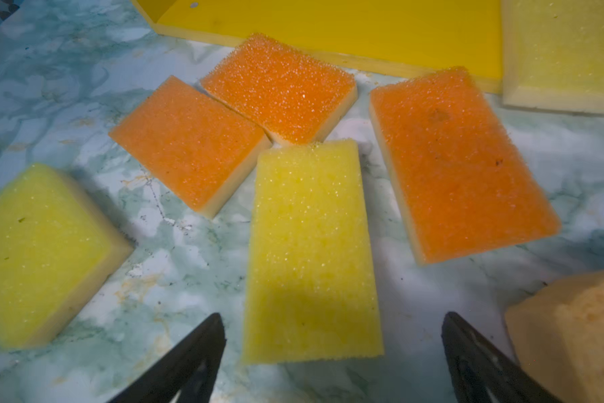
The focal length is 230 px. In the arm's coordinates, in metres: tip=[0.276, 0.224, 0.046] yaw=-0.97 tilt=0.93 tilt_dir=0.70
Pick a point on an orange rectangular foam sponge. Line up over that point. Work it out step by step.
Orange rectangular foam sponge: pixel (472, 202)
Spot straight below the gripper: (330, 325)
Error right in the image ≈ 0.078 m
Error up in the image ≈ 0.058 m
Image right, in the arm's axes = (cos(yaw), sin(yaw)) = (cos(-0.97), sin(-0.97)) = (0.565, -0.825)
Image up, in the arm's axes = (-sin(yaw), cos(yaw)) = (0.825, 0.565)
Move = error right * image right + error up * image up = 0.078 * (0.565, -0.825) + 0.058 * (0.825, 0.565) = (0.092, -0.032) m
Target = tip + move = (0.276, 0.224) + (0.092, -0.032) = (0.368, 0.192) m
Distance to move = sqrt(0.092^2 + (-0.032)^2) = 0.097 m
Lined up to begin with (within 0.02 m)? 0.097 >= 0.02, so no
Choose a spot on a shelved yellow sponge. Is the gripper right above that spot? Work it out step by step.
Shelved yellow sponge: pixel (58, 245)
Spot straight below the gripper: (330, 325)
Error right in the image ≈ -0.182 m
Error up in the image ≈ 0.041 m
Image right, in the arm's axes = (cos(yaw), sin(yaw)) = (cos(-0.97), sin(-0.97)) = (0.565, -0.825)
Image up, in the arm's axes = (-sin(yaw), cos(yaw)) = (0.825, 0.565)
Move = error right * image right + error up * image up = -0.182 * (0.565, -0.825) + 0.041 * (0.825, 0.565) = (-0.069, 0.173) m
Target = tip + move = (0.276, 0.224) + (-0.069, 0.173) = (0.207, 0.397) m
Distance to move = sqrt((-0.069)^2 + 0.173^2) = 0.186 m
Lined up (within 0.02 m)? 0.186 >= 0.02, so no
